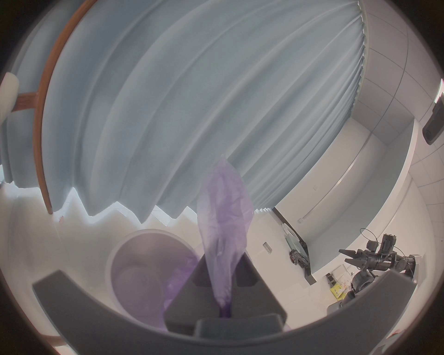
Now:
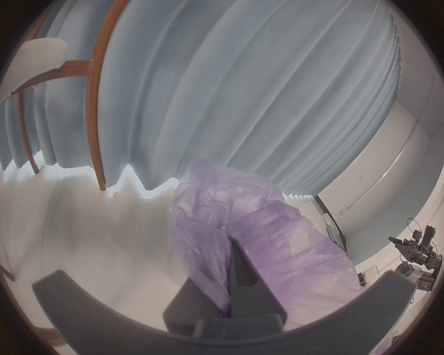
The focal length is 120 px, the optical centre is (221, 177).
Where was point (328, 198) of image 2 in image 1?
[285, 209]
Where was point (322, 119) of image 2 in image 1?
[266, 141]
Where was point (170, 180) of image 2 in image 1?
[114, 205]
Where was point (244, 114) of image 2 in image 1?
[178, 141]
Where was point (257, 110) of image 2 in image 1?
[191, 137]
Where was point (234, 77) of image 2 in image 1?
[170, 104]
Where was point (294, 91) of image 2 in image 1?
[233, 117]
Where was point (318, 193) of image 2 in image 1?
[275, 205]
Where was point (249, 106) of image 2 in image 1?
[183, 134]
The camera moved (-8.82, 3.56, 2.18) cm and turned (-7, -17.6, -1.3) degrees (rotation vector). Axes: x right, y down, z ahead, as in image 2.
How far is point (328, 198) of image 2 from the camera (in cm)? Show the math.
Same point in image 1: (285, 209)
Lens distortion: too large to triangulate
Depth by eye ≈ 158.0 cm
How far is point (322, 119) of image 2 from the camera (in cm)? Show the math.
Same point in image 1: (266, 141)
Lens distortion: too large to triangulate
Depth by eye ≈ 42.1 cm
